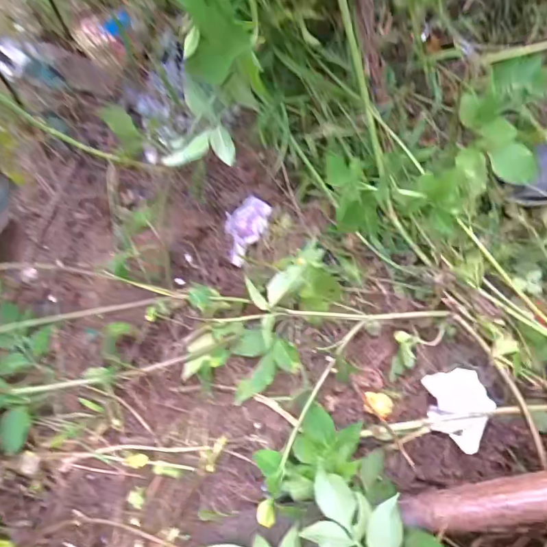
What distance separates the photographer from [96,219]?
56.8 cm

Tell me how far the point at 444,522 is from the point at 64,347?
0.42 metres

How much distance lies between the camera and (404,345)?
0.45m

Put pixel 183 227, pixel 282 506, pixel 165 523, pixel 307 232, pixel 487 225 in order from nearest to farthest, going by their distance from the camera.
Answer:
pixel 282 506
pixel 165 523
pixel 487 225
pixel 307 232
pixel 183 227

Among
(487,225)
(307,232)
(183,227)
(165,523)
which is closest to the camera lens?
(165,523)

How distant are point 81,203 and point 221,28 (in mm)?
353

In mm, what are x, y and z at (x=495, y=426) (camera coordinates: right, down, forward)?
(221, 153, 457)

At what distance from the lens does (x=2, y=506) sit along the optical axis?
0.48 meters

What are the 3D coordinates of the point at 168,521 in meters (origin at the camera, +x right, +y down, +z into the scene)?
(-0.098, 0.233, 0.430)

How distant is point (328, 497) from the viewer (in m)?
0.36

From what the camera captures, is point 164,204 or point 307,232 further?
point 164,204

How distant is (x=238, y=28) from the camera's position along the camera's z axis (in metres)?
0.30

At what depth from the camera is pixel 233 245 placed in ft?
1.75

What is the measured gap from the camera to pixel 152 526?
43.4cm

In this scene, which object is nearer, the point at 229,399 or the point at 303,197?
the point at 229,399

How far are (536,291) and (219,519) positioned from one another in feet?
1.25

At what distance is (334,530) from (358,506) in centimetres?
2.6

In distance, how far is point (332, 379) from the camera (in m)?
0.46

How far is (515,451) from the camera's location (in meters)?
0.44

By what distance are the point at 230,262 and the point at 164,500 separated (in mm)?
255

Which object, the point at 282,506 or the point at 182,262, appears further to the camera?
the point at 182,262

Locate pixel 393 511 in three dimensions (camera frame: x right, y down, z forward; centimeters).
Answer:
(9.2, 18.2, 34.9)

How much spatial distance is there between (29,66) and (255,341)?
50.5 centimetres
